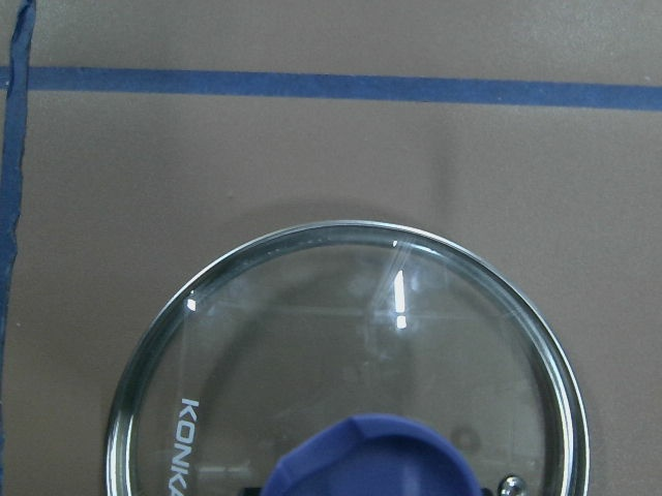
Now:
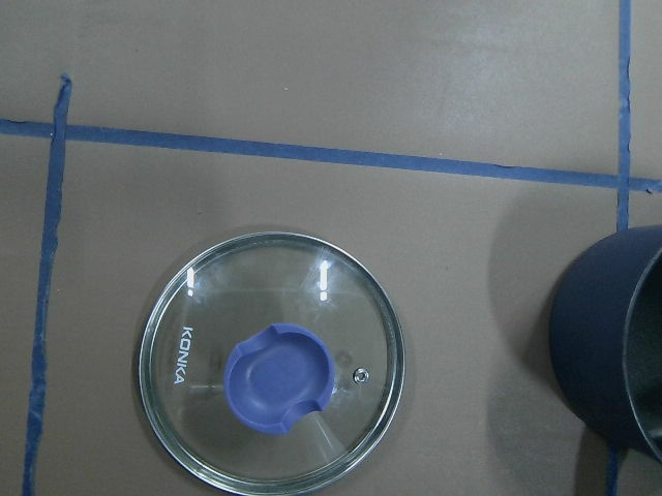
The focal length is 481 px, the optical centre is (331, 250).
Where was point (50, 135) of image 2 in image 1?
[5, 85]
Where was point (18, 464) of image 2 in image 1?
out of view
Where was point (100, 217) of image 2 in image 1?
[77, 208]
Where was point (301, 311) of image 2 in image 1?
[396, 357]
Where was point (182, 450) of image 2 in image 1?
out of view
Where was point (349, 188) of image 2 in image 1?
[474, 143]
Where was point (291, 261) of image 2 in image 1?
[377, 272]
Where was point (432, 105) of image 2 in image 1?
out of view
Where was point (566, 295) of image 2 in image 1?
out of view
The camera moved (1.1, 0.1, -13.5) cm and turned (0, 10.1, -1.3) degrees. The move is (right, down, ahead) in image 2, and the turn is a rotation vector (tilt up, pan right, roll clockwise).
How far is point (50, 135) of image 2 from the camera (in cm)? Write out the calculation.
In image 1: (5, 85)
Lens distortion: small
Corrected for the turn = (5, 85) rotated by (0, -10.1, 1.3) degrees = (-132, 50)
Parallax in x = -132 - 50 = -182 px
Pixels from centre = -132 - 331 = -463 px
Depth = (focal length * move right - pixels from centre * move ahead) / parallax = (481 * 1.1 - (-463) * (-13.5)) / (-182) = (529.1 - 6250.5) / (-182) = -5721.4 / (-182) = 31.4 cm
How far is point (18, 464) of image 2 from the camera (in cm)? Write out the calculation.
In image 1: out of view, so can't triangulate
Estimated depth ~ 30.1 cm
